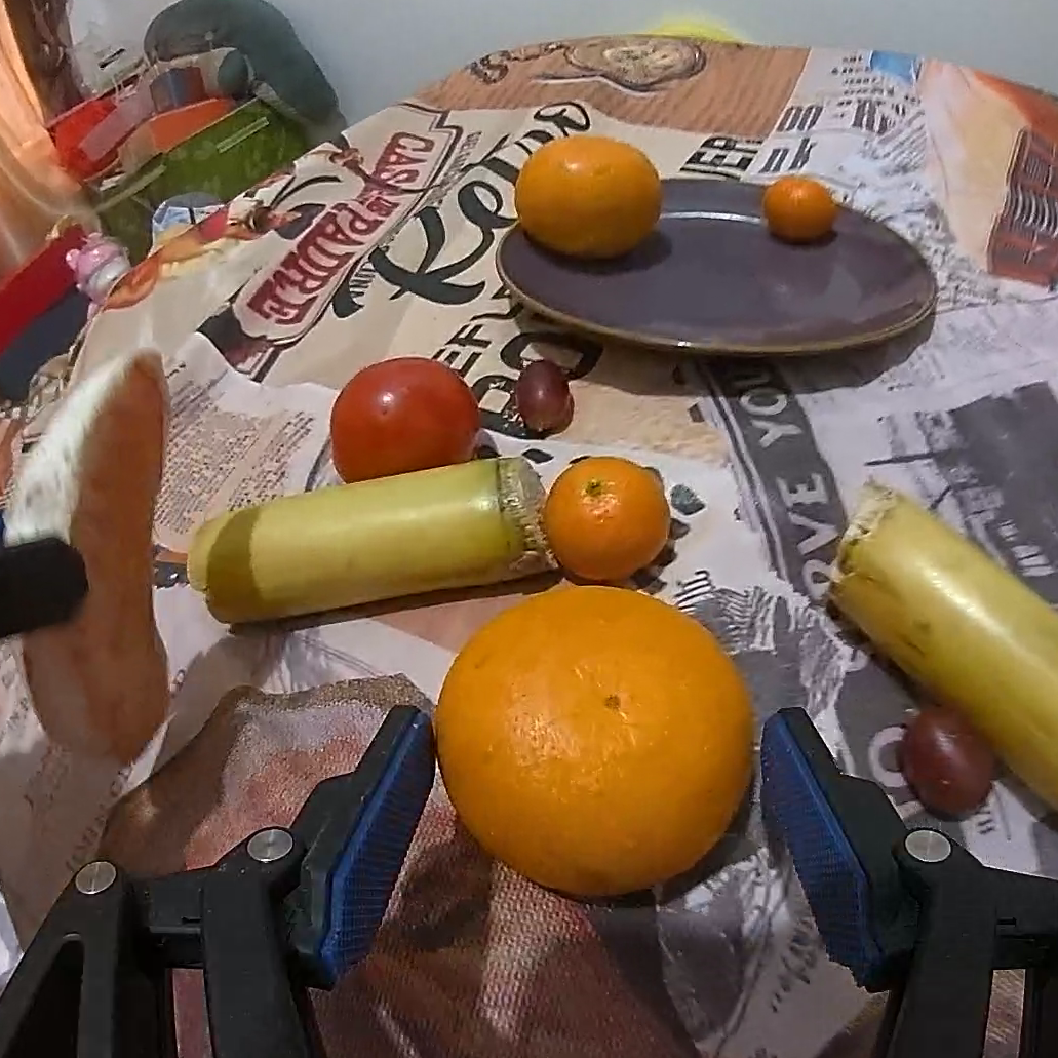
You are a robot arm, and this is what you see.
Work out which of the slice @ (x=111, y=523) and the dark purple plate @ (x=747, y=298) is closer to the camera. slice
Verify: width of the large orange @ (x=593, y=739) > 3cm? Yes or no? Yes.
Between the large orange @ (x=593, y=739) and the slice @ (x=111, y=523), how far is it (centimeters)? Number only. 11.5
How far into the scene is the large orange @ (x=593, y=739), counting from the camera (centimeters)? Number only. 10.1
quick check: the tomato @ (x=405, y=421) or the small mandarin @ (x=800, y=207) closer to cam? tomato
